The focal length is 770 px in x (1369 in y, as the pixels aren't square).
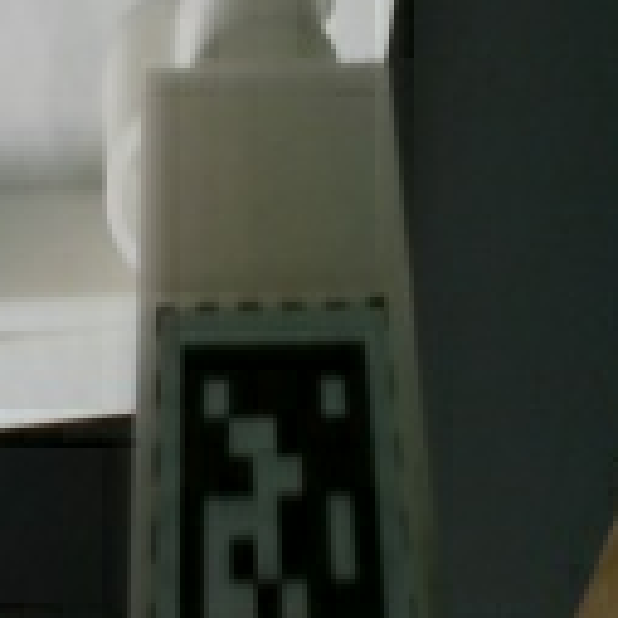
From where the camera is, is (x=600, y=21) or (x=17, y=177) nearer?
(x=17, y=177)

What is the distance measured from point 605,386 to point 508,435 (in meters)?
0.037

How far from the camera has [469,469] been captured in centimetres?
30.9

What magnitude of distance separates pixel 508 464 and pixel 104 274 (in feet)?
0.582

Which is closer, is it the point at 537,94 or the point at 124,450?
the point at 537,94

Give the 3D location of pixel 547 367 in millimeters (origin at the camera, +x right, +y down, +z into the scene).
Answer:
(86, 12, 291)

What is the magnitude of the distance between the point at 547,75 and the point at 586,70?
1.2 centimetres

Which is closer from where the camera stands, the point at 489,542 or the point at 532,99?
the point at 532,99

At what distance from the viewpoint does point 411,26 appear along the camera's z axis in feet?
0.713

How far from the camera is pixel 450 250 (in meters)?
0.257

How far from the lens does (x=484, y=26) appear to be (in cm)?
22.3

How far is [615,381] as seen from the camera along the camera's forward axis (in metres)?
0.304

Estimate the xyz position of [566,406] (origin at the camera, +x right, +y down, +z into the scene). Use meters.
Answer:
(0.097, 0.021, 0.304)

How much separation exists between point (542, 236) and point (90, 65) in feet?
0.494

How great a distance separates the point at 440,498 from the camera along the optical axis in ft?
1.027

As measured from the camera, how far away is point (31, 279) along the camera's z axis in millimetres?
196

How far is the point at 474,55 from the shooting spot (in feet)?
0.742

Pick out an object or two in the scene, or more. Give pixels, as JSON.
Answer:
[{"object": "held leg", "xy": [270, 381]}]
